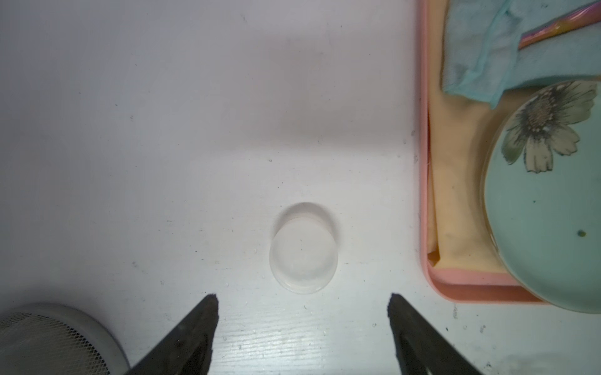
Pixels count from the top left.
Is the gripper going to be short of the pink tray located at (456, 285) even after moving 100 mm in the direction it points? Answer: No
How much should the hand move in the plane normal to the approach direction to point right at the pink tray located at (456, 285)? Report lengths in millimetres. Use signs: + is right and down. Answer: (+154, +90)
